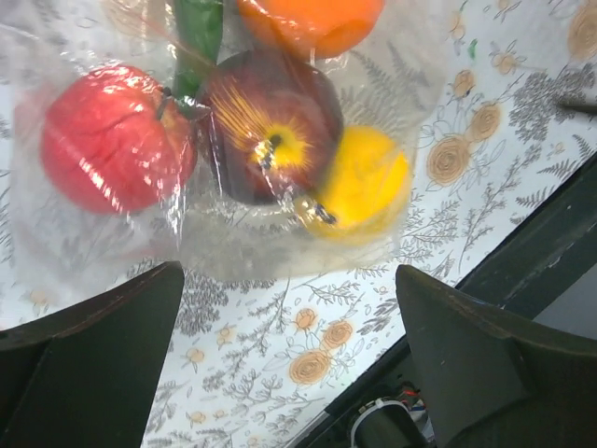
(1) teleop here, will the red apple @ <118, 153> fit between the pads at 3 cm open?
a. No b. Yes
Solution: a.
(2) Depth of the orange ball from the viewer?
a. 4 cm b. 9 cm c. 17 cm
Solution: c.
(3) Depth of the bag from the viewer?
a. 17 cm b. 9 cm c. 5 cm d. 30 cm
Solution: a.
